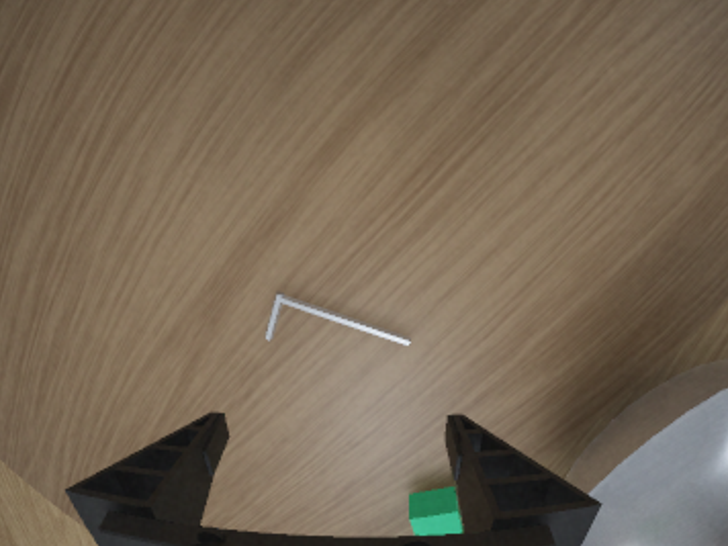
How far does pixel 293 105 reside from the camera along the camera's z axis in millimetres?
142

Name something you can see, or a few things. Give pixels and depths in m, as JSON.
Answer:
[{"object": "bowl", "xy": [690, 477], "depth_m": 0.186}, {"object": "hex key", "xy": [326, 313], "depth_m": 0.165}, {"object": "block", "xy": [434, 512], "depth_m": 0.185}]

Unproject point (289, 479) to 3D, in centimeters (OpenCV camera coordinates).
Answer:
(-4.0, 10.9, 20.3)

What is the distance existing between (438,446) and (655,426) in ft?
0.337

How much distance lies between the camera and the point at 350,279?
163 millimetres

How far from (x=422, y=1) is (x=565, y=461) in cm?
22.1

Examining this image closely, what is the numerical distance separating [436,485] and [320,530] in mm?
80

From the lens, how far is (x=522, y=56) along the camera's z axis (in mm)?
130

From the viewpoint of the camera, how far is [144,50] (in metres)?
0.135

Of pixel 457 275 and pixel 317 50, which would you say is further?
pixel 457 275

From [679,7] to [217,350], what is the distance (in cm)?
24.8

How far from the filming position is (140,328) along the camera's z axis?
0.581 feet

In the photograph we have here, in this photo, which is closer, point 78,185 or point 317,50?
point 317,50

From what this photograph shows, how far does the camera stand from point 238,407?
18.8 centimetres

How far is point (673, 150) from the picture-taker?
0.442 ft

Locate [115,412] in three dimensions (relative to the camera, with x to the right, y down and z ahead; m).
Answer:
(-0.138, 0.074, 0.197)

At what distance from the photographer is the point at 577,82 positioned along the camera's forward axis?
0.131m
